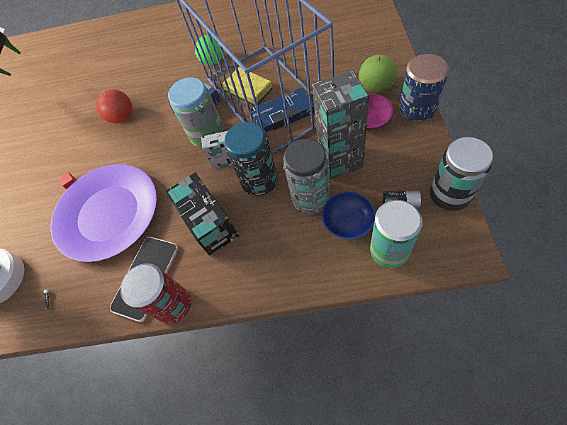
(1) Camera-to-jar at (x=251, y=158) range, in centimeters?
Solution: Its depth is about 63.1 cm.
(2) How far is the plate at (x=103, y=212) from the box at (x=341, y=121), in centimeters?
Solution: Roughly 50.5 cm.
(3) What's the range from the camera to the box at (x=341, y=121), in centimeters?
Solution: Its depth is about 59.8 cm.
(4) What's the z-distance of the plate at (x=103, y=212) from the camera, in centimeters?
Solution: The depth is 76.4 cm.
(5) Estimate the camera's range to the spot at (x=32, y=98). Use centimeters.
Solution: The spot at (x=32, y=98) sits about 96.6 cm away.
(6) From the camera's point of view, which is nearer: the spot at (x=389, y=384) or the spot at (x=343, y=63)?
Solution: The spot at (x=343, y=63) is nearer the lens.
